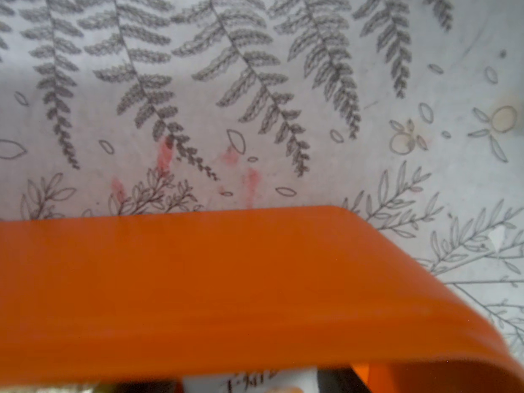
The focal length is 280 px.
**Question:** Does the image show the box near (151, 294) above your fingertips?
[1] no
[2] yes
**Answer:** [2] yes

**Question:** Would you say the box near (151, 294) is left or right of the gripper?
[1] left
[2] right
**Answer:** [1] left

